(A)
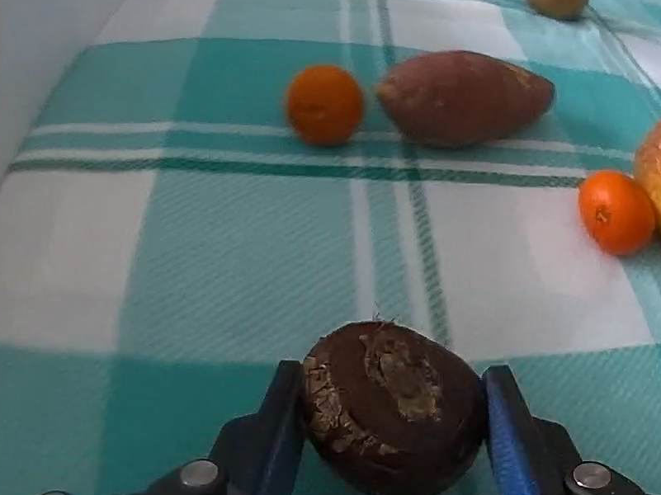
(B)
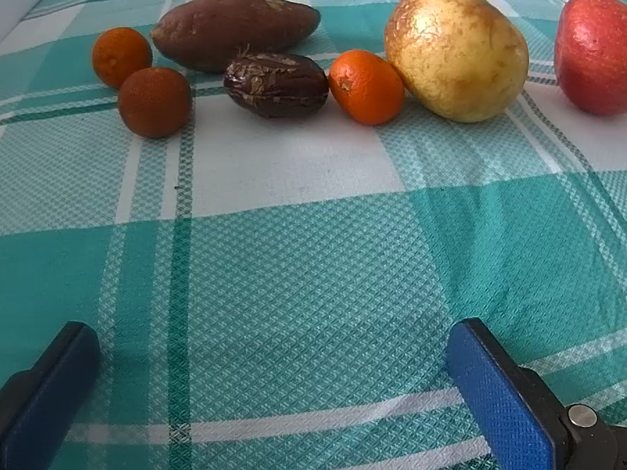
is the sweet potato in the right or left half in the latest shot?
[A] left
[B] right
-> A
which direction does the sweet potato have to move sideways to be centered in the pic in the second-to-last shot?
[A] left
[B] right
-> A
